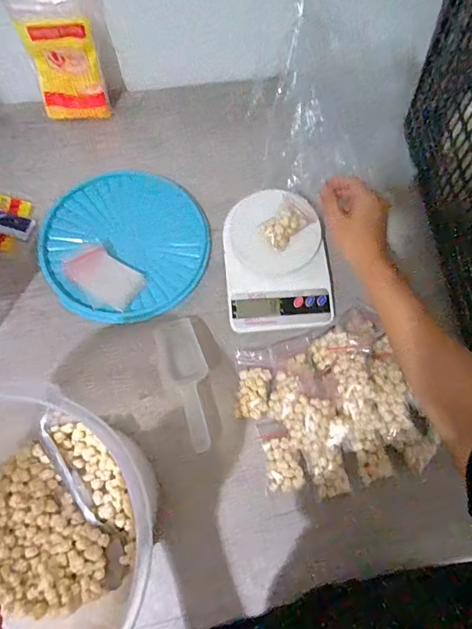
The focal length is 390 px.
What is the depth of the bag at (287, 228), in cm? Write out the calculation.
Edges: (272, 248), (310, 212)
Actual size ≈ 6.5 cm
Size in pixels = sqrt((310 - 272)^2 + (248 - 212)^2) = 52 px
Depth = focal length * actual size / size in pixels = 390 * 6.5 / 52 = 48.8 cm
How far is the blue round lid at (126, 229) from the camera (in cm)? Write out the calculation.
Edges: (37, 247), (211, 247)
Actual size ≈ 22.3 cm
Size in pixels = 211 - 37 = 174 px
Depth = focal length * actual size / size in pixels = 390 * 22.3 / 174 = 50.0 cm
